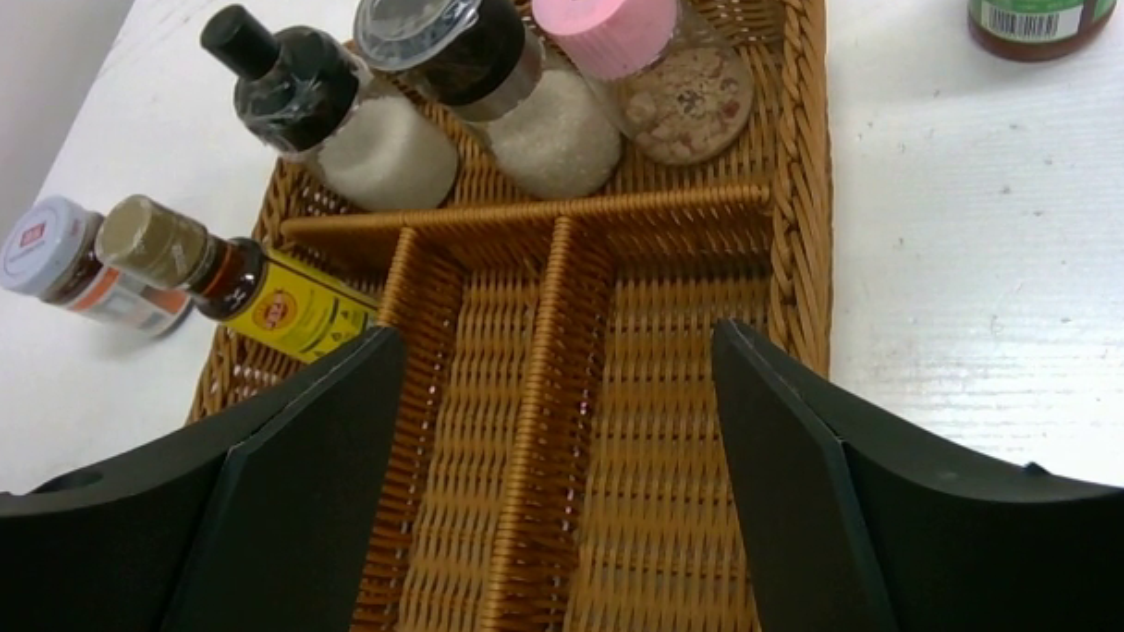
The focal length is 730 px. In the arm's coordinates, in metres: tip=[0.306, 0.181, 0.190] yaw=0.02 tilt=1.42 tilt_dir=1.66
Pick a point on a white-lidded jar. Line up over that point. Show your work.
White-lidded jar: at (48, 261)
Where the gripper would land: (763, 489)
Error right in the image: about -0.366 m
Error up in the image: about 0.146 m
Image right, in the arm's axes = (cos(yaw), sin(yaw)) = (cos(0.02), sin(0.02)) = (1.000, 0.020)
Image up, in the arm's axes = (-sin(yaw), cos(yaw)) = (-0.020, 1.000)
Move = error right * image right + error up * image up = -0.366 * (1.000, 0.020) + 0.146 * (-0.020, 1.000) = (-0.369, 0.139) m
Goal = tip + move = (0.306, 0.181) + (-0.369, 0.139) = (-0.063, 0.320) m
Length of the move = sqrt((-0.369)^2 + 0.139^2) = 0.394 m
Lined up before the move (within 0.02 m)? 0.394 >= 0.02, so no
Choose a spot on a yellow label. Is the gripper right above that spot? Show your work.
Yellow label: at (304, 313)
Where the gripper would land: (763, 489)
Error right in the image: about -0.168 m
Error up in the image: about 0.077 m
Image right, in the arm's axes = (cos(yaw), sin(yaw)) = (cos(0.02), sin(0.02)) = (1.000, 0.020)
Image up, in the arm's axes = (-sin(yaw), cos(yaw)) = (-0.020, 1.000)
Move = error right * image right + error up * image up = -0.168 * (1.000, 0.020) + 0.077 * (-0.020, 1.000) = (-0.170, 0.074) m
Goal = tip + move = (0.306, 0.181) + (-0.170, 0.074) = (0.136, 0.255) m
Length of the move = sqrt((-0.170)^2 + 0.074^2) = 0.185 m
Lined up (within 0.02 m)? 0.185 >= 0.02, so no
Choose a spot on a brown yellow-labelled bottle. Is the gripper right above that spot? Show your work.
Brown yellow-labelled bottle: at (267, 294)
Where the gripper would land: (763, 489)
Error right in the image: about -0.167 m
Error up in the image: about 0.075 m
Image right, in the arm's axes = (cos(yaw), sin(yaw)) = (cos(0.02), sin(0.02)) = (1.000, 0.020)
Image up, in the arm's axes = (-sin(yaw), cos(yaw)) = (-0.020, 1.000)
Move = error right * image right + error up * image up = -0.167 * (1.000, 0.020) + 0.075 * (-0.020, 1.000) = (-0.169, 0.072) m
Goal = tip + move = (0.306, 0.181) + (-0.169, 0.072) = (0.137, 0.253) m
Length of the move = sqrt((-0.169)^2 + 0.072^2) = 0.184 m
Lined up (within 0.02 m)? 0.184 >= 0.02, so no
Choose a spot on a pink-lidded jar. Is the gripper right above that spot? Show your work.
Pink-lidded jar: at (677, 80)
Where the gripper would land: (763, 489)
Error right in the image: about 0.005 m (measured parallel to the ground, though from here the point appears left of the landing spot)
Error up in the image: about 0.147 m
Image right, in the arm's axes = (cos(yaw), sin(yaw)) = (cos(0.02), sin(0.02)) = (1.000, 0.020)
Image up, in the arm's axes = (-sin(yaw), cos(yaw)) = (-0.020, 1.000)
Move = error right * image right + error up * image up = 0.005 * (1.000, 0.020) + 0.147 * (-0.020, 1.000) = (0.002, 0.147) m
Goal = tip + move = (0.306, 0.181) + (0.002, 0.147) = (0.308, 0.328) m
Length of the move = sqrt(0.002^2 + 0.147^2) = 0.147 m
Lined up (within 0.02 m)? 0.147 >= 0.02, so no
